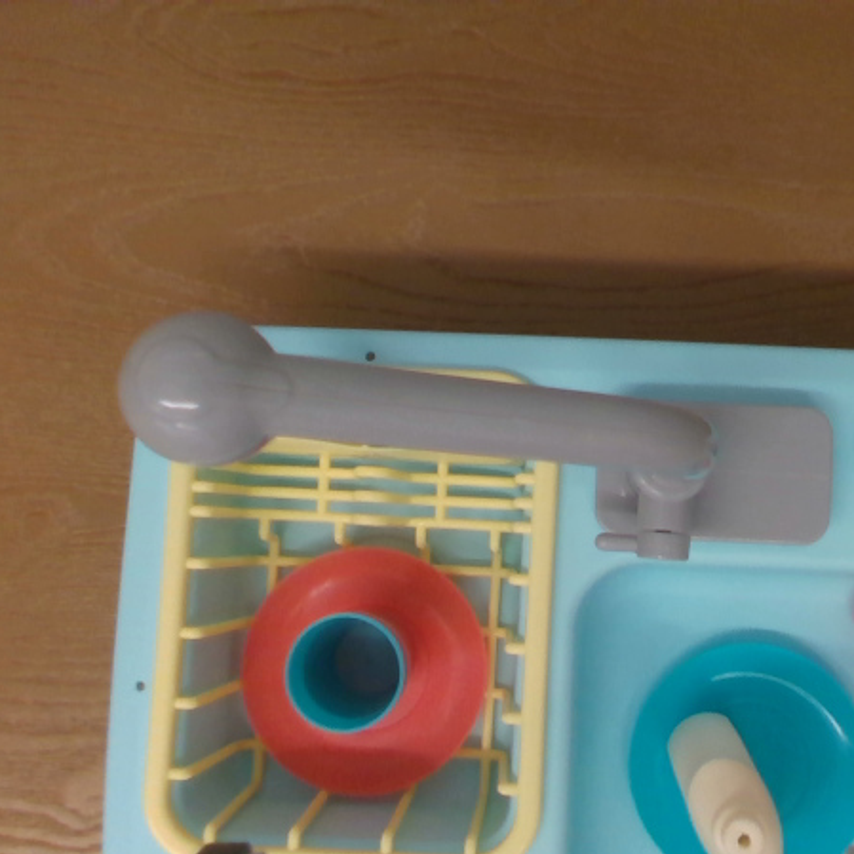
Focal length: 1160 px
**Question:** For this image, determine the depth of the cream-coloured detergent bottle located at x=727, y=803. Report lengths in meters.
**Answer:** 0.38 m or so.

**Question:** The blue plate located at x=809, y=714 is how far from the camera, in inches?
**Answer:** Close to 19 in.

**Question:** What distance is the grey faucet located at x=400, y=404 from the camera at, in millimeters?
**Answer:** Depth: 249 mm.

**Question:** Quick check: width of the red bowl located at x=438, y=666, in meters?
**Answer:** Close to 0.10 m.

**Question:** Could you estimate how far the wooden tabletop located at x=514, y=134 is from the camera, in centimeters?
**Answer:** It's 54 cm away.

